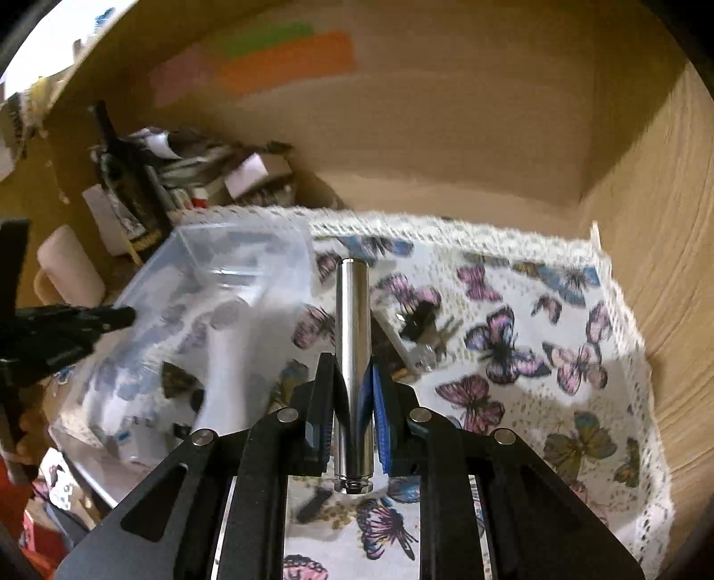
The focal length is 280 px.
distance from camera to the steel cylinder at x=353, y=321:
11.5 centimetres
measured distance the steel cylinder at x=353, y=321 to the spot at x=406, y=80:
31.0 centimetres
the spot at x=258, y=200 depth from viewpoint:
33.9 centimetres
